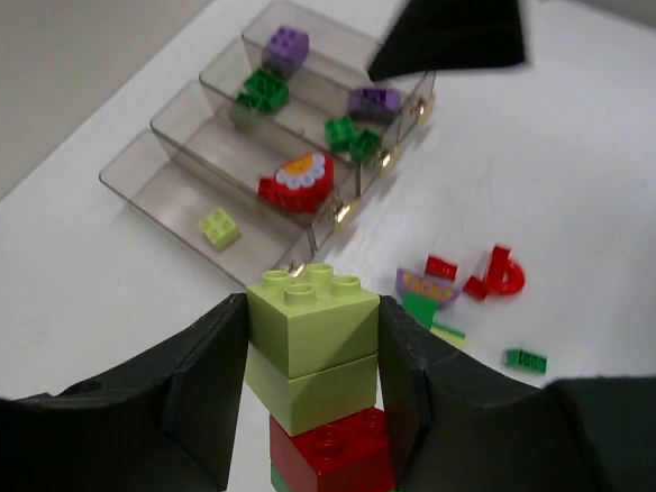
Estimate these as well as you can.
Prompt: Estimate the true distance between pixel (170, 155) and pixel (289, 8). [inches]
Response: 9.2 in.

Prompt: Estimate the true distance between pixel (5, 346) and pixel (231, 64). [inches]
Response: 15.8 in.

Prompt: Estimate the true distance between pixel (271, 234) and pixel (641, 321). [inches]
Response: 14.9 in.

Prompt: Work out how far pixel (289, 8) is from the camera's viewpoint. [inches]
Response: 21.5 in.

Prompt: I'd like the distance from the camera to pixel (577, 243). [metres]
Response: 0.452 m.

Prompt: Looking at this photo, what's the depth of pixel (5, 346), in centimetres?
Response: 45.1 cm.

